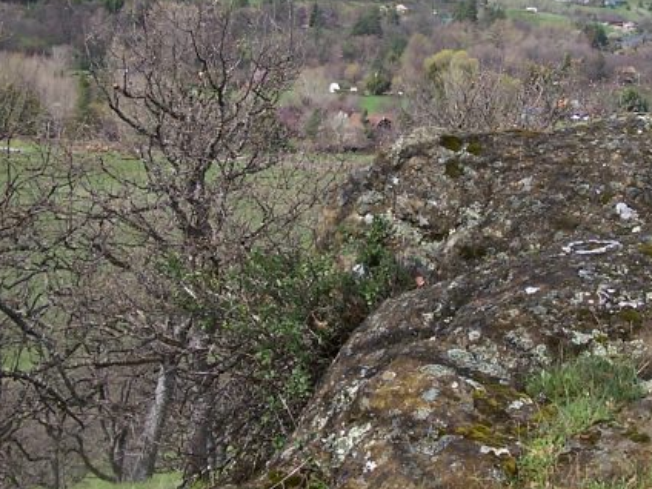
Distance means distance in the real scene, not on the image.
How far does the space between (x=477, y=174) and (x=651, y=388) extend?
4.79 meters

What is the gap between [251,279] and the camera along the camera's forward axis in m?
9.48

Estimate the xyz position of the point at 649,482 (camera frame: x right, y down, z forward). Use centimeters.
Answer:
(177, 129, 486)

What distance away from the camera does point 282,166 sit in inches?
835

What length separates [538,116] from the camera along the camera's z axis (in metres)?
35.6

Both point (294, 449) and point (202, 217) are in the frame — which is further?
point (202, 217)

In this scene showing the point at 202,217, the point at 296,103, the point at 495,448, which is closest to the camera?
the point at 495,448

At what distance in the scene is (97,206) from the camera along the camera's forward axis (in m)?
19.2

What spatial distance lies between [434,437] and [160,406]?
18.0m

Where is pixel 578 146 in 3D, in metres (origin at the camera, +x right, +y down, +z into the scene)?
(3.01, -1.16, 10.53)

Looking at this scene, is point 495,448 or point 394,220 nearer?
point 495,448

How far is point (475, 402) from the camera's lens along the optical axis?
569 centimetres

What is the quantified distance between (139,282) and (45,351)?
26.0ft

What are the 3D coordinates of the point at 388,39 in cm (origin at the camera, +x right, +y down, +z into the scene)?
(506, -1655, 7204)

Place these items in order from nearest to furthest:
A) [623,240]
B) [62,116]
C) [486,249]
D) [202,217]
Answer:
[623,240]
[486,249]
[202,217]
[62,116]

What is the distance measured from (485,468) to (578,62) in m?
50.0

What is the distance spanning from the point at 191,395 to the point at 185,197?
147 inches

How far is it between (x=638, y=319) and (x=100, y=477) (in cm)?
2048

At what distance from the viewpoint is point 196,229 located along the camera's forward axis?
52.9 ft

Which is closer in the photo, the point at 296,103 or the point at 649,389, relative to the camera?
the point at 649,389

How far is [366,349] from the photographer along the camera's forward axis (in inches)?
293

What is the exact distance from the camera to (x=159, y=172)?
1799 cm

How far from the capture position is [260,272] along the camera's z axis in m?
9.48
